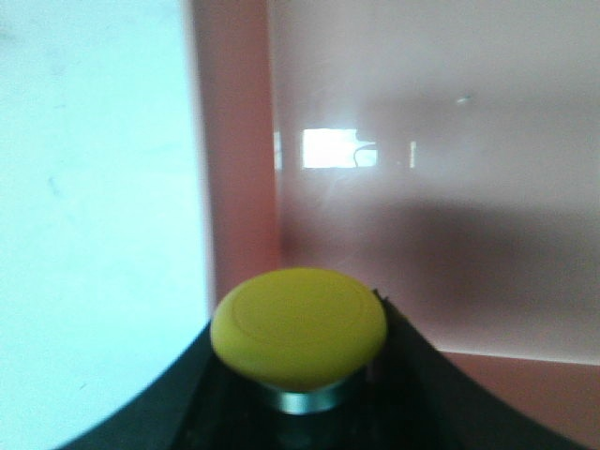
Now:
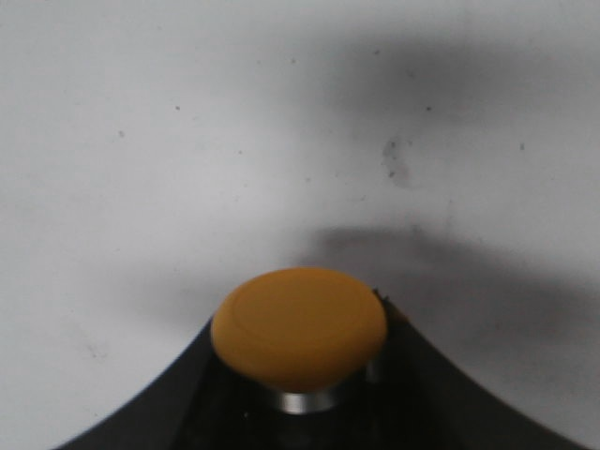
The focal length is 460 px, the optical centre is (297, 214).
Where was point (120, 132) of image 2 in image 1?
out of view
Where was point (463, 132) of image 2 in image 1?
[87, 167]
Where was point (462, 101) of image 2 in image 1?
[83, 153]
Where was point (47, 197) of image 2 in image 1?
out of view
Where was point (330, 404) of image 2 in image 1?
moved
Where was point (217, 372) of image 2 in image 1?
on the gripper
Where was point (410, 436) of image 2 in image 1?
on the gripper
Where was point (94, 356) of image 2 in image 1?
out of view
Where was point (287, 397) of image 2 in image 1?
moved
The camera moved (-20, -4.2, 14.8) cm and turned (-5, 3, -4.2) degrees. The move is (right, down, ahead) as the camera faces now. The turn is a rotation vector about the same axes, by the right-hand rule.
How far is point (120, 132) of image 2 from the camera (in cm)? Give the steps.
Match in image 1: out of view, so can't triangulate
Depth by eye ≈ 15.8 cm
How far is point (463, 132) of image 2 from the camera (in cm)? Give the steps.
Match in image 1: (87, 167)
Lens distortion: small
Corrected for the turn = (87, 167) rotated by (5, -3, 4.2) degrees = (60, 107)
Parallax in x = 60 - 463 = -403 px
Pixels from centre = 60 - 297 = -237 px
Depth = (focal length × move right - pixels from centre × move ahead) / parallax = (460 × (-20) - (-237) × 14.8) / (-403) = (-9200 - (-3507.6)) / (-403) = -5692.4 / (-403) = 14.1 cm
